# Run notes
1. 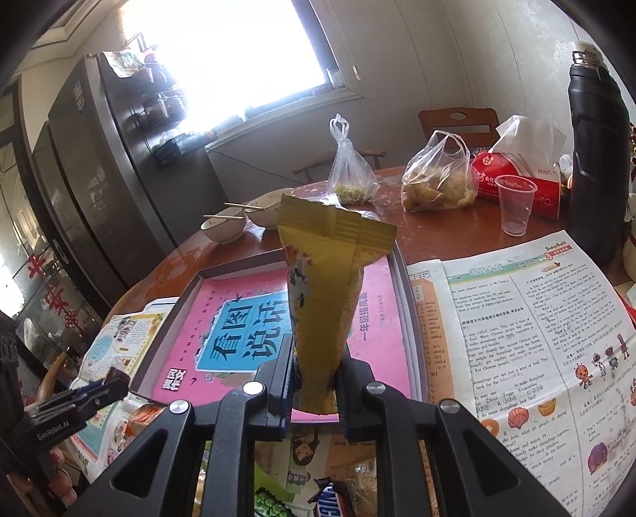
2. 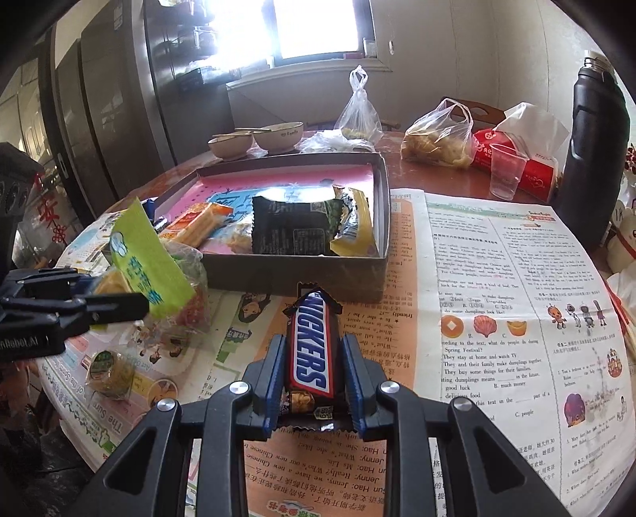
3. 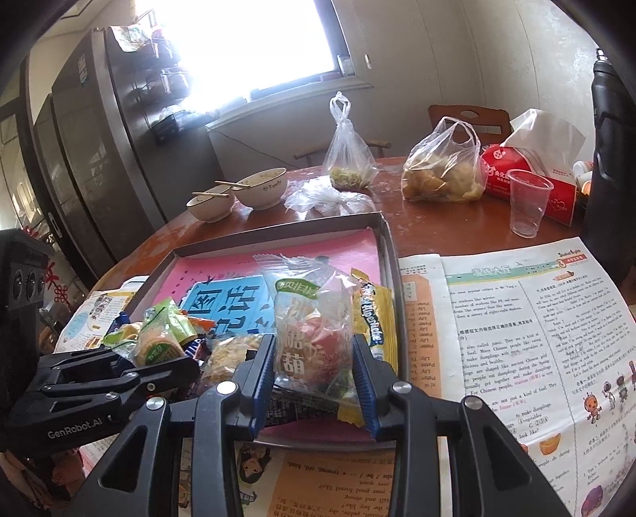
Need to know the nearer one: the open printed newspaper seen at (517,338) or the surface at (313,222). Comparing the open printed newspaper seen at (517,338) with the surface at (313,222), the nearer to the camera is the open printed newspaper seen at (517,338).
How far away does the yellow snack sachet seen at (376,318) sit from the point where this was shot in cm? From the lens, the yellow snack sachet seen at (376,318) is about 13.6 cm away.
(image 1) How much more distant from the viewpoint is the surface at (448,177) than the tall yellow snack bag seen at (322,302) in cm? The distance from the camera to the surface at (448,177) exceeds that to the tall yellow snack bag seen at (322,302) by 26.1 cm.
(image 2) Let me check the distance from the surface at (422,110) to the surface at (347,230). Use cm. The real-world distance between the surface at (422,110) and the surface at (347,230) is approximately 129.2 cm.
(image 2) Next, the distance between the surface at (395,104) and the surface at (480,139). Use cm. The 3D distance between the surface at (395,104) and the surface at (480,139) comes to 94.8 cm.
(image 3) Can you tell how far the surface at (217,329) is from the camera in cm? Along the camera's viewing axis, the surface at (217,329) is 21.6 cm out.
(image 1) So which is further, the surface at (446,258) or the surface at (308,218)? Of the surface at (446,258) and the surface at (308,218), the one sitting further away is the surface at (446,258).
